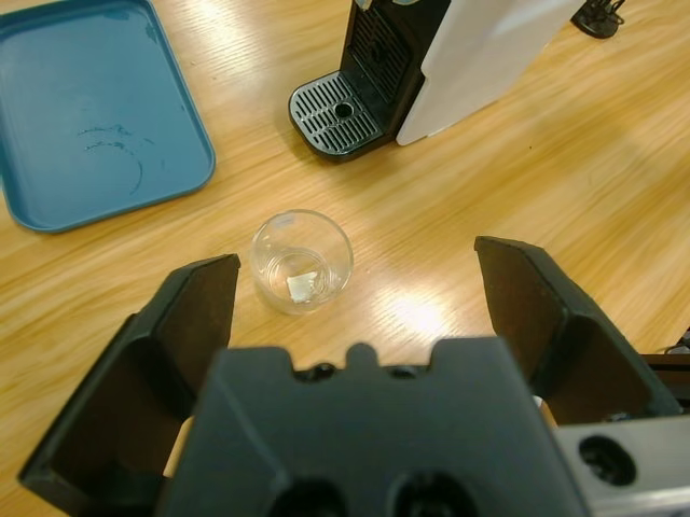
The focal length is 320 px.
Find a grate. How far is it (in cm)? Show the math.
Location: (327, 110)
Endpoints: (308, 83), (354, 149)
Apparent size = √((354 - 308)² + (149 - 83)²) = 80 px
Actual size ≈ 8.2 cm
Distance = focal length × actual size / apparent size = 320 × 8.2 / 80 = 32.8 cm
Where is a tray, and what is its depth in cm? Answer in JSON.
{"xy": [104, 139], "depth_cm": 29.0}
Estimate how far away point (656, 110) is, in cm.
47.7
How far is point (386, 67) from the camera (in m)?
0.274
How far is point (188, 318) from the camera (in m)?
0.085
